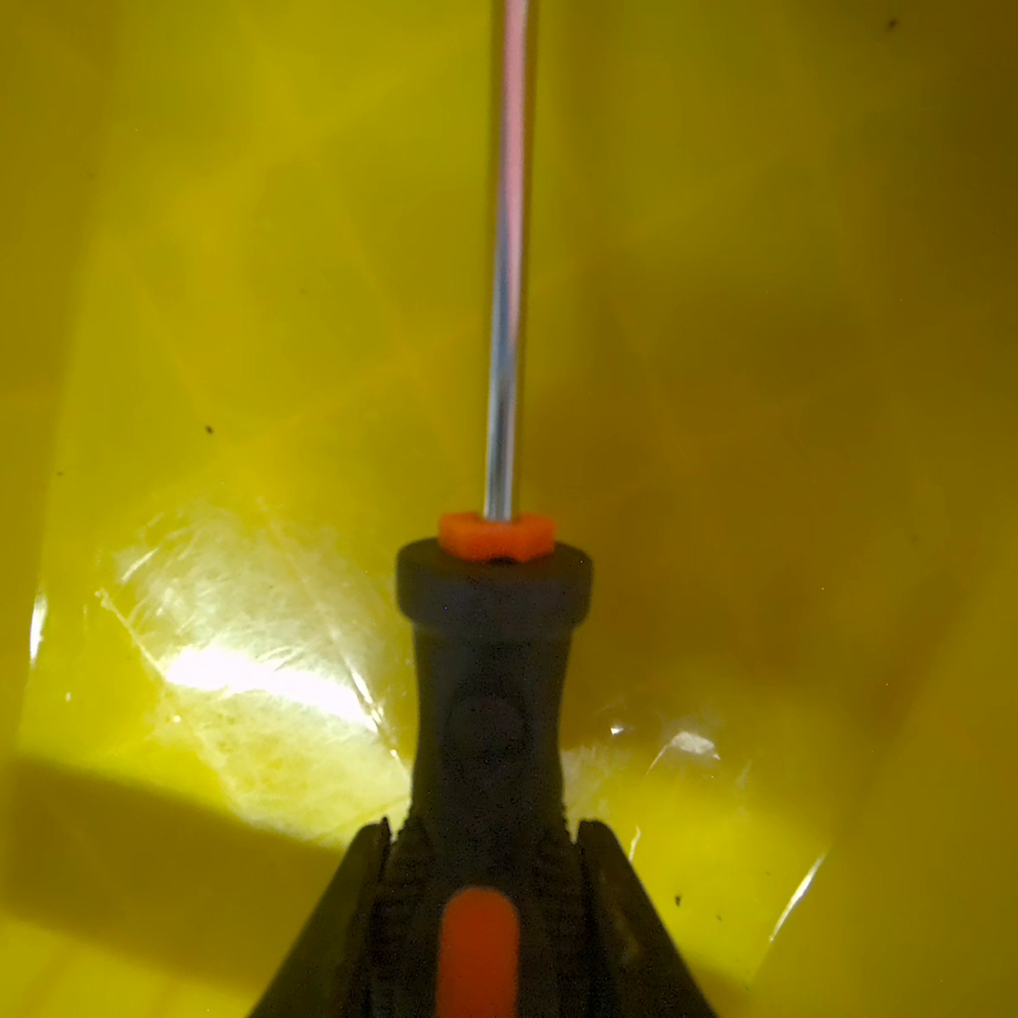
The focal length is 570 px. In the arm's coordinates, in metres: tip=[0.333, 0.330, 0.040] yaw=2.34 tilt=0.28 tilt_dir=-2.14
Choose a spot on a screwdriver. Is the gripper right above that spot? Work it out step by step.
Screwdriver: at (475, 917)
Spot straight below the gripper: (470, 846)
Offset right in the picture ≈ 0.002 m
Offset up in the picture ≈ 0.012 m (measured in the arm's xy plane; from this camera angle, the point appears below the landing spot)
Picture right, in the arm's axes = (cos(yaw), sin(yaw)) = (cos(2.34), sin(2.34)) = (-0.696, 0.718)
Picture up, in the arm's axes = (-sin(yaw), cos(yaw)) = (-0.718, -0.696)
Move = offset right · picture right + offset up · picture up = 0.002 · (-0.696, 0.718) + 0.012 · (-0.718, -0.696) = (-0.010, -0.007) m
Target = tip + move = (0.333, 0.330) + (-0.010, -0.007) = (0.323, 0.323) m
Distance to move = √((-0.010)² + (-0.007)²) = 0.012 m
Lined up (within 0.02 m)? 0.012 < 0.02, so yes
